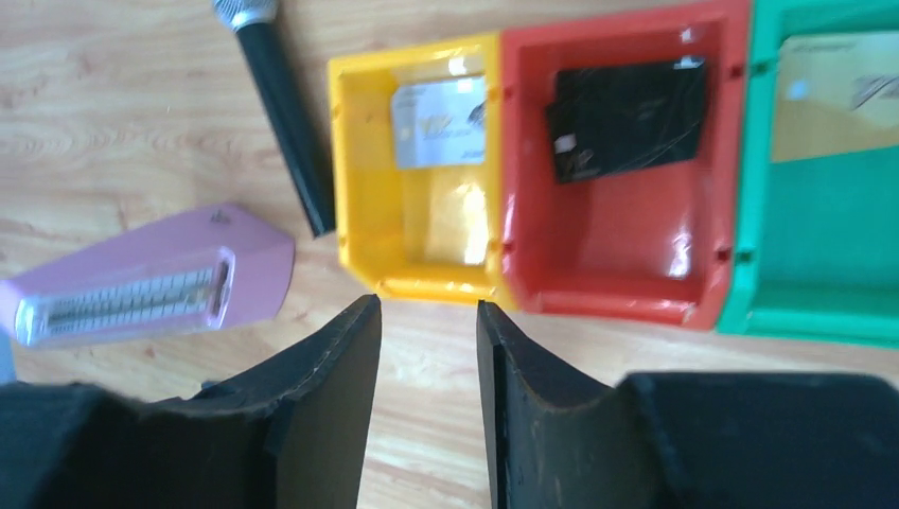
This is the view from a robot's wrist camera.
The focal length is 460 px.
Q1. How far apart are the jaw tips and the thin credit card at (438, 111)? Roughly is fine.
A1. 23 cm

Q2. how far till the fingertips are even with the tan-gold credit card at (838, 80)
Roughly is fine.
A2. 14 cm

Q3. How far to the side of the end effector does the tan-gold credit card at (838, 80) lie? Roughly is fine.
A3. Right 21 cm

